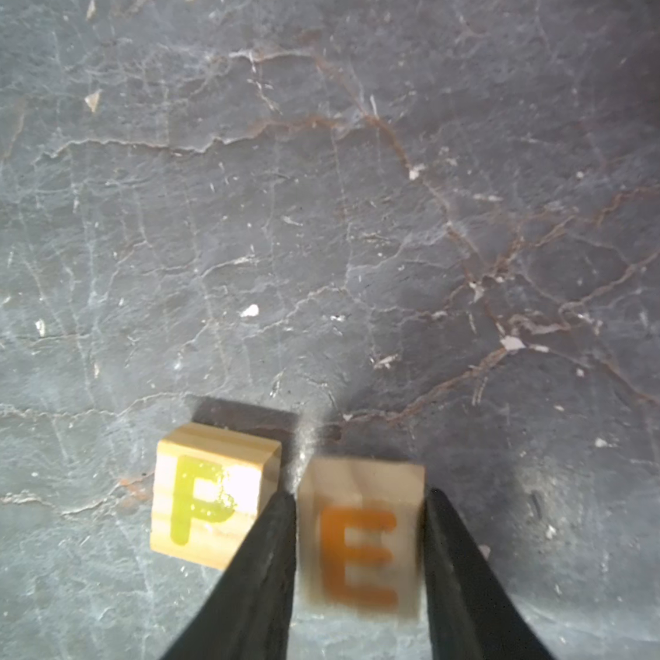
<question>What translation, sideways and vertical only, points the jaws at the sign block near (360, 500), in mm?</question>
<answer>left 1 millimetre, up 4 millimetres</answer>
